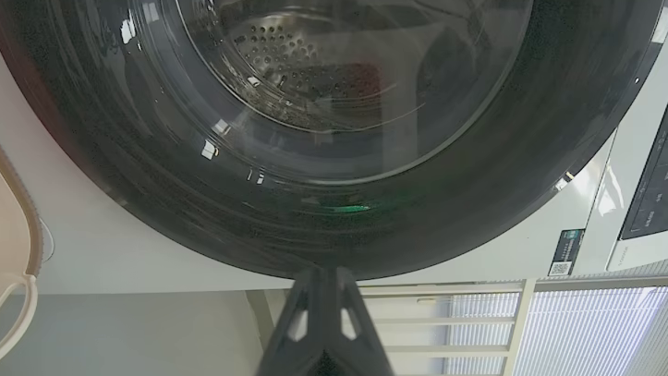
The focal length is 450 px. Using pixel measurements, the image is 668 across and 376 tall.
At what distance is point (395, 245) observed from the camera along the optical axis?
445 mm

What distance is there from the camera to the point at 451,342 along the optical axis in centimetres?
187.5

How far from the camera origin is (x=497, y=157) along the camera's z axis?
406 millimetres

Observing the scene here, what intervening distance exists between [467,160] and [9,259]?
1.604 feet

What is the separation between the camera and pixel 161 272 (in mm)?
503

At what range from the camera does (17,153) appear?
44.8cm

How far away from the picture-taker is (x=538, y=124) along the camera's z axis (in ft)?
1.255

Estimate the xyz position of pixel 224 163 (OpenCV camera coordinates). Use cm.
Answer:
(-11.0, -2.3, 45.6)

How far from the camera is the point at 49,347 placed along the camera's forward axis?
68.3 centimetres

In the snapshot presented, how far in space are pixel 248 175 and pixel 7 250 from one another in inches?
11.02

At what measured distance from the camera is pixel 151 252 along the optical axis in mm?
490

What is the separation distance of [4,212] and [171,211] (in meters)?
0.194

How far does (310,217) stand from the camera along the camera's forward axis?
46.9 cm

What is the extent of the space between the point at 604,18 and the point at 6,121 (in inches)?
20.72

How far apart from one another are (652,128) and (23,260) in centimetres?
63.5

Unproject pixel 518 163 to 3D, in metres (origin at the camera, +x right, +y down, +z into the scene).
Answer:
(0.161, -0.021, 0.397)

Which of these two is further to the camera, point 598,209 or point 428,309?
point 428,309

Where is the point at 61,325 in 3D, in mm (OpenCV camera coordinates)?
(-457, 230, 716)

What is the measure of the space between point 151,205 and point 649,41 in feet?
1.403
